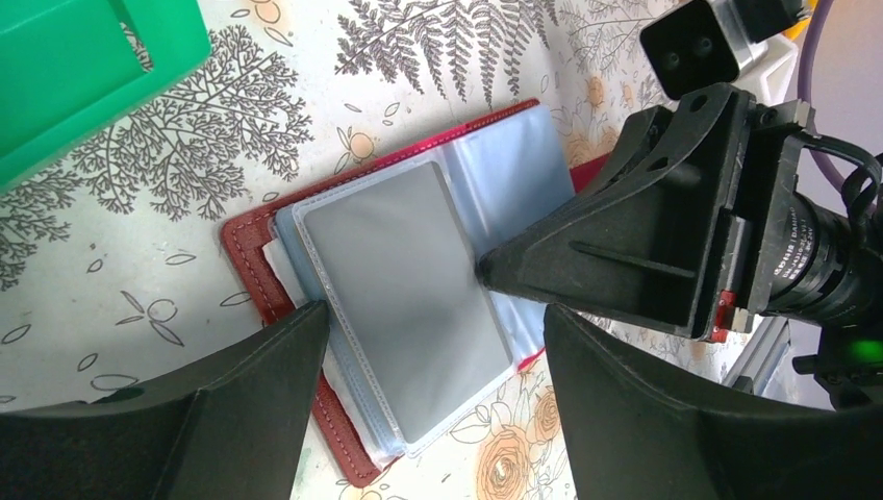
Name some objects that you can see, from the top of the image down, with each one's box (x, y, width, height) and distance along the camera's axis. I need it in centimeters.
1. green plastic tray: [0, 0, 210, 194], 8.2 cm
2. red leather wallet: [221, 99, 385, 389], 13.7 cm

